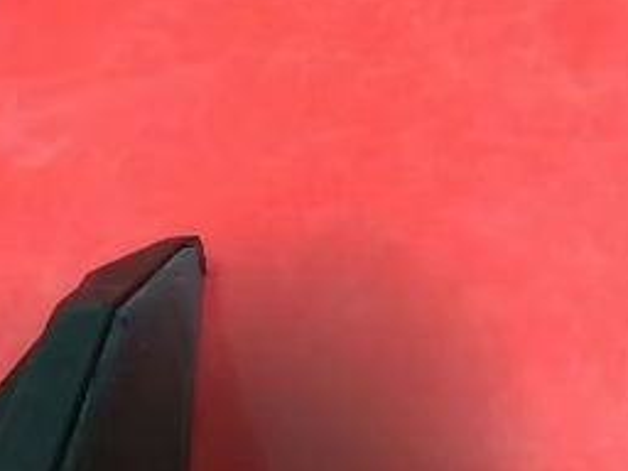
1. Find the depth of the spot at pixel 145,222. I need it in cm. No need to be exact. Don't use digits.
twelve centimetres
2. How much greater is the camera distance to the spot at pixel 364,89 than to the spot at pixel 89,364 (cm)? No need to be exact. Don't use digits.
four centimetres
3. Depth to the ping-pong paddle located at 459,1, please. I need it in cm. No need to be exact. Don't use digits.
fourteen centimetres
